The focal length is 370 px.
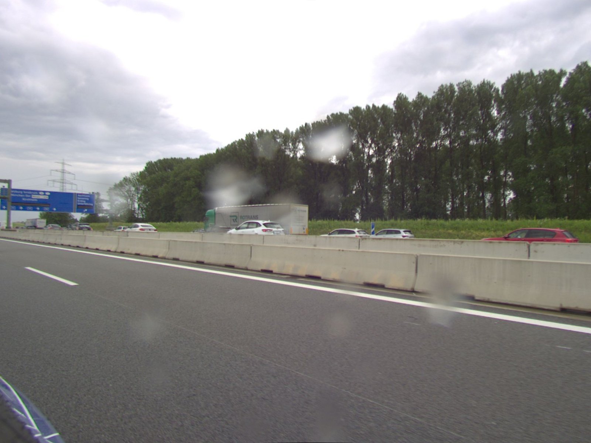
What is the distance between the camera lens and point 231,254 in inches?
515

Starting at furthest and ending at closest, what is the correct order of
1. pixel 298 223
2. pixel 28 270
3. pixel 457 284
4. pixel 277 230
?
pixel 298 223
pixel 277 230
pixel 28 270
pixel 457 284

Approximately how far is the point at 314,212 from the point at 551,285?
3156 centimetres

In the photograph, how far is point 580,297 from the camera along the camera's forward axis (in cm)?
584

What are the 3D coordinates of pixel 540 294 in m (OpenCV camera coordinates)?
(4.29, 1.25, 6.24)

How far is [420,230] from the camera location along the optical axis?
162 feet

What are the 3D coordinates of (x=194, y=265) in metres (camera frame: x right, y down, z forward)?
(-3.66, 1.56, 13.57)

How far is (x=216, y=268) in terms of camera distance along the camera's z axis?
1287cm

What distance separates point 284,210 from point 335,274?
91.9 ft

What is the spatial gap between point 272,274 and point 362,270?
127 inches

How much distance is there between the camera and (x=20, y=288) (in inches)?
362

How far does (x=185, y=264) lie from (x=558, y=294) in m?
12.1

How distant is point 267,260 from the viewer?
1165 cm

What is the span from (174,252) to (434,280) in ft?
38.4

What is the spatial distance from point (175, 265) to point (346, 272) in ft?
23.1

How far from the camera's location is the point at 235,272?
11.5m

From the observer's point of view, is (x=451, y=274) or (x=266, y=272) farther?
(x=266, y=272)

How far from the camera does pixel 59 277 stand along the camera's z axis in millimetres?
10953

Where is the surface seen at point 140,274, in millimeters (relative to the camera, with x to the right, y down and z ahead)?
(-4730, 1578, 11505)

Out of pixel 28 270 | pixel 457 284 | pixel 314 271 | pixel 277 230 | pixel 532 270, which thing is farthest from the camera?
pixel 277 230

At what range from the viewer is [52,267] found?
45.1 ft

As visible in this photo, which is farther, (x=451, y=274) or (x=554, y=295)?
(x=451, y=274)

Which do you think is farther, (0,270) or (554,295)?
(0,270)
